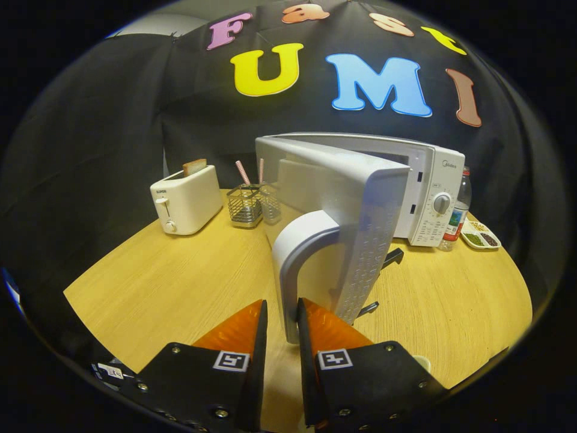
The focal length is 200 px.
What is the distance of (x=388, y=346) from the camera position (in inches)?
2.44

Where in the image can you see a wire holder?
(247, 205)

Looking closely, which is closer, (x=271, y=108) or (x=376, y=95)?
(x=376, y=95)

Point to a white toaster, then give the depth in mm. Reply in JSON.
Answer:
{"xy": [187, 201], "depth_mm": 439}

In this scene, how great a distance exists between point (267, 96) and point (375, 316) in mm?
803

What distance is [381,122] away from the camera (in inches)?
20.89

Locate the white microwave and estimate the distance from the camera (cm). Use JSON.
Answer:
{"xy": [427, 193], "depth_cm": 29.7}

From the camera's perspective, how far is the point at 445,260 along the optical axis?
317 millimetres

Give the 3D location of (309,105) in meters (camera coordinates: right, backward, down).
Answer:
(0.075, -0.585, -0.446)

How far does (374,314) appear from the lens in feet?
0.773

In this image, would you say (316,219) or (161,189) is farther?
(161,189)

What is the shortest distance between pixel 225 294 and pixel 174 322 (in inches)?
4.21

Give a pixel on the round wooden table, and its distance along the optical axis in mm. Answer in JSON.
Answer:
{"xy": [181, 282], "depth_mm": 315}

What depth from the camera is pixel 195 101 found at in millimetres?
664

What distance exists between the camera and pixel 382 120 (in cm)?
52.4

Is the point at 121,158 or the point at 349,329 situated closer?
the point at 349,329

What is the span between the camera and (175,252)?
0.406 metres

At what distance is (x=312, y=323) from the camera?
0.101 metres

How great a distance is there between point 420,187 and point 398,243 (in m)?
0.150

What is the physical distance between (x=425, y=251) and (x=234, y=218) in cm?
48.3

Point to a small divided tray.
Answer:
(481, 237)

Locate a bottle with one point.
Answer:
[457, 210]

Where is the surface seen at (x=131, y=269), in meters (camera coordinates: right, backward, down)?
(-0.362, -0.334, 0.136)
